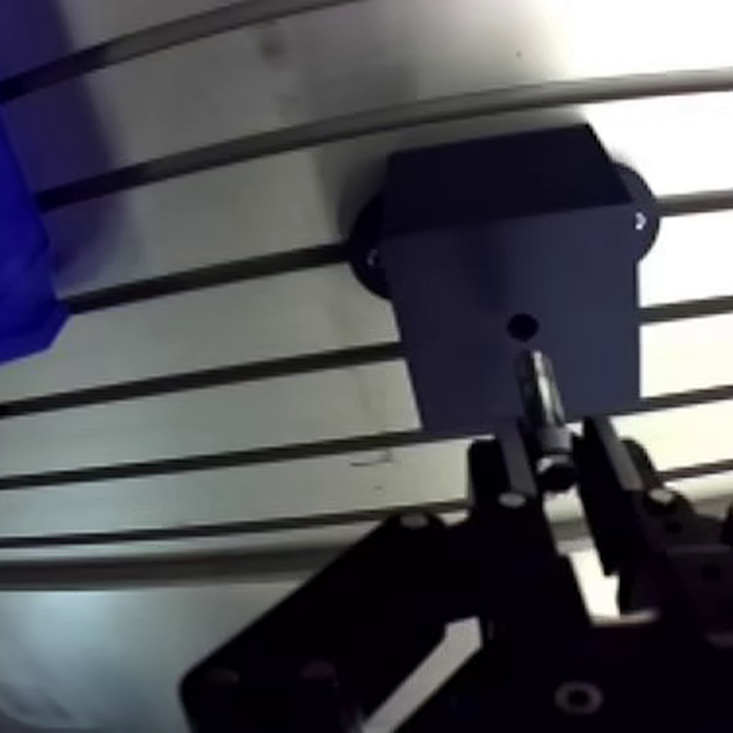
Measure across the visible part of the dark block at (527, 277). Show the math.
True size: about 7.6 cm
Endpoints: (388, 300), (642, 260)
Size in pixels = sqrt((642 - 388)^2 + (300 - 260)^2) = 257 px
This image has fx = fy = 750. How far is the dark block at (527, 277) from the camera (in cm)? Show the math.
Distance from the camera = focal length * true size / size in pixels = 750 * 7.6 / 257 = 22.2 cm
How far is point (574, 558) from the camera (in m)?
0.391
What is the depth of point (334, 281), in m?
0.298
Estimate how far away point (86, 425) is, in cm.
34.7
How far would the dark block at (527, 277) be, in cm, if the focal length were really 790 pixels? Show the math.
Distance from the camera = focal length * true size / size in pixels = 790 * 7.6 / 257 = 23.4 cm
